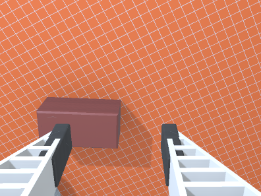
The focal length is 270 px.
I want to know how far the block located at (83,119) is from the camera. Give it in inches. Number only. 8.8
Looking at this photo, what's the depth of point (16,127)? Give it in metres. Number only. 0.263
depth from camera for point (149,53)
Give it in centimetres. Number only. 22.8
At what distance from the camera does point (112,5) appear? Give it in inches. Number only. 8.3
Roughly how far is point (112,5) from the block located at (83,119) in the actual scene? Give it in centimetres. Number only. 9.5
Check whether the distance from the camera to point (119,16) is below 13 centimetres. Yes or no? No
